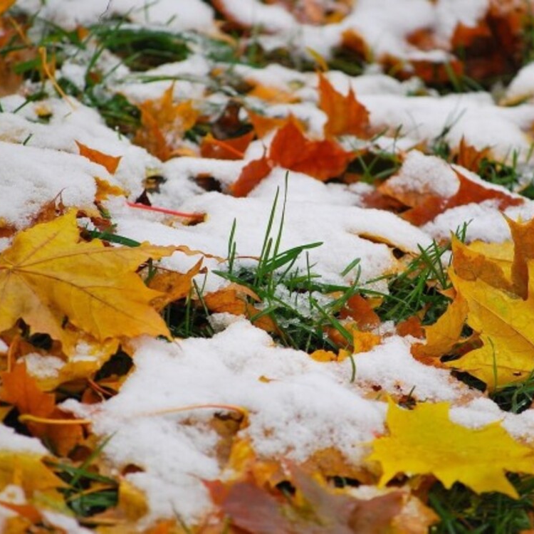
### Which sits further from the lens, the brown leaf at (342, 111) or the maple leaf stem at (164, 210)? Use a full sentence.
As for the maple leaf stem at (164, 210) and the brown leaf at (342, 111), the farther away is the brown leaf.

